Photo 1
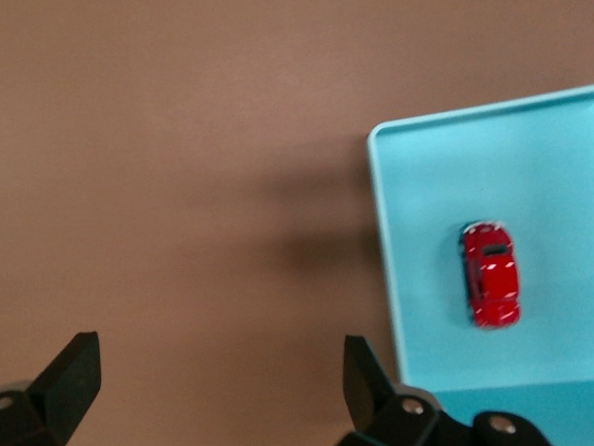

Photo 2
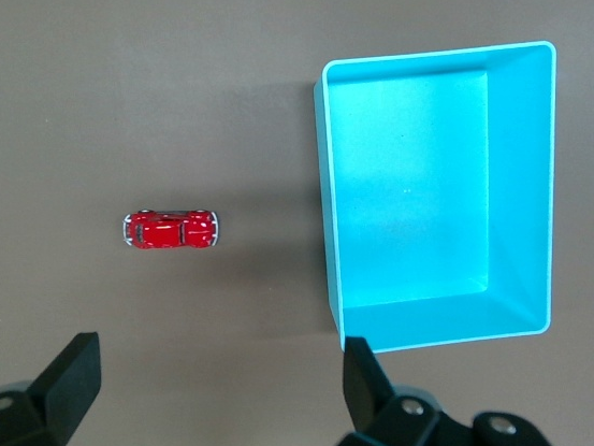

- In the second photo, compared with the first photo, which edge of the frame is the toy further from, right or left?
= right
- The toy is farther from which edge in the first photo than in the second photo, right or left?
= left
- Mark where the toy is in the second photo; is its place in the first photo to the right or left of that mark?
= right
